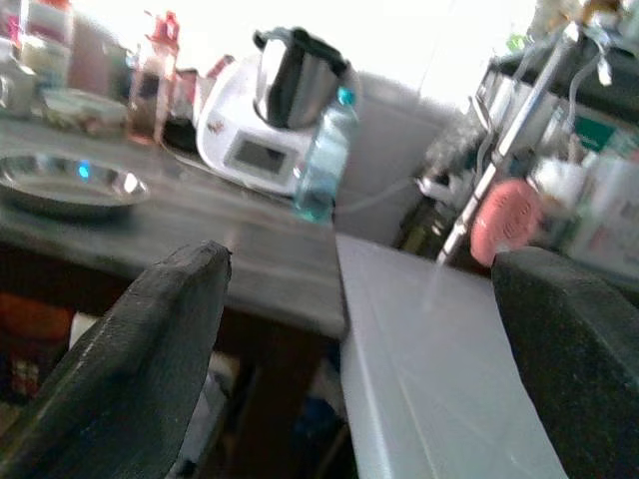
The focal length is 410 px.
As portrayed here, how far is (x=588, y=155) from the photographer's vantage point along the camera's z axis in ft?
2.622

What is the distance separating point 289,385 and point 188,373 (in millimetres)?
402

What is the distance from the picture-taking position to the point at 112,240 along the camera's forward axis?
0.410 meters

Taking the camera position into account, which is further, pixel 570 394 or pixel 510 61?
pixel 510 61

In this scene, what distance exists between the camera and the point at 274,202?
77.0cm

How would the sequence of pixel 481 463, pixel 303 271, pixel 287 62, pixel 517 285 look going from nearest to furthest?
pixel 517 285, pixel 481 463, pixel 303 271, pixel 287 62

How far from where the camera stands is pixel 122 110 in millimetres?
837

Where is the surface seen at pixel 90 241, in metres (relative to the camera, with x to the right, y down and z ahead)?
(-0.224, 0.011, 0.394)

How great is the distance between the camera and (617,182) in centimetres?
70.5

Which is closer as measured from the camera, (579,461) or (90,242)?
(579,461)

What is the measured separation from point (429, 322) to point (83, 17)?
105.2 cm

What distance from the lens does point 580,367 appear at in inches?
2.64

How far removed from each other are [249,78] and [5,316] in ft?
2.640

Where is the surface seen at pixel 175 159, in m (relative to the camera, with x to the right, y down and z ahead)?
(-0.292, -0.146, 0.820)

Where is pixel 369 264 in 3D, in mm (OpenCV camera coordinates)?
(78, 52, 616)

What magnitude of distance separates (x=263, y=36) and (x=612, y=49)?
1.979 feet

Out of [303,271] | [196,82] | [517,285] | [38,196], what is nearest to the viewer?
[517,285]

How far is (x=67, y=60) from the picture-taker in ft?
2.674

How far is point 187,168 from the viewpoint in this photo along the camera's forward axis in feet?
2.610

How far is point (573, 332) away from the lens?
0.226 ft

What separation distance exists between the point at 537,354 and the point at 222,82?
871 mm

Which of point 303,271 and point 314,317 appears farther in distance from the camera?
point 303,271

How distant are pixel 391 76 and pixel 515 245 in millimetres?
554
